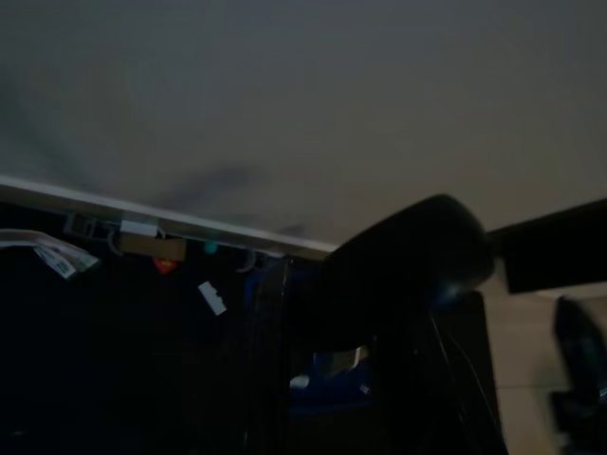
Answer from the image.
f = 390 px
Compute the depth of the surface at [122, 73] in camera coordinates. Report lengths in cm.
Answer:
about 39.3 cm
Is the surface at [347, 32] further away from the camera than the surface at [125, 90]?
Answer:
no
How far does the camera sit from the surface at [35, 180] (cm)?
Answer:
about 61.4 cm
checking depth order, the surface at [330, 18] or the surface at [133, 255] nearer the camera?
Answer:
the surface at [330, 18]
